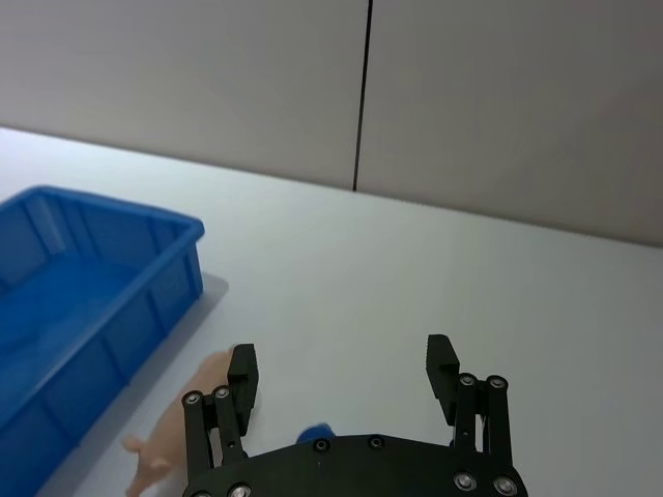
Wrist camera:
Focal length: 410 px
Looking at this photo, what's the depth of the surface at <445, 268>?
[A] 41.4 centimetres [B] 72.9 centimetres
A
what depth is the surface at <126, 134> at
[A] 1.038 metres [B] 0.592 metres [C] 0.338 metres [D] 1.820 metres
B
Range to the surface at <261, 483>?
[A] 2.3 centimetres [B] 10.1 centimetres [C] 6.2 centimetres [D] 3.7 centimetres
B
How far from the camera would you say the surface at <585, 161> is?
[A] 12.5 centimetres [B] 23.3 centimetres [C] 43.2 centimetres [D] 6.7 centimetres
C
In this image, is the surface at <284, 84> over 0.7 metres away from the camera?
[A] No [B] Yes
A
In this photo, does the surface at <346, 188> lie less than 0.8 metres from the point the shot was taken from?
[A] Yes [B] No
A
